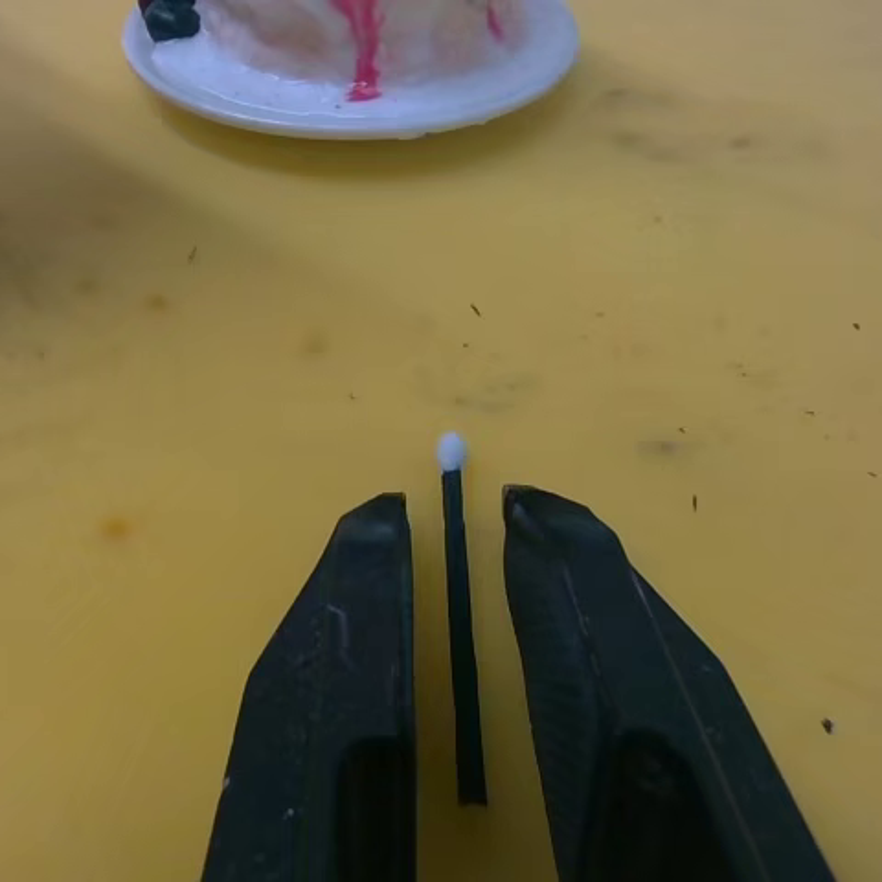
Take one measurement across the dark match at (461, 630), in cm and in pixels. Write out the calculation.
Real size ≈ 5.6 cm
Endpoints: (450, 432), (472, 803)
Apparent size = √((472 − 450)² + (803 − 432)²) = 372 px
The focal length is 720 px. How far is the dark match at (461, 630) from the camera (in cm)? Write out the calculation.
Distance = focal length × real size ÷ apparent size = 720 × 5.6 ÷ 372 = 10.8 cm
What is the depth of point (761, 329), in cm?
14.5
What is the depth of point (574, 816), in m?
0.069
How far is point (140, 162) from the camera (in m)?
0.174
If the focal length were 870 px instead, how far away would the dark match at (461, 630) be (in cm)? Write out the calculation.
Distance = focal length × real size ÷ apparent size = 870 × 5.6 ÷ 372 = 13.1 cm
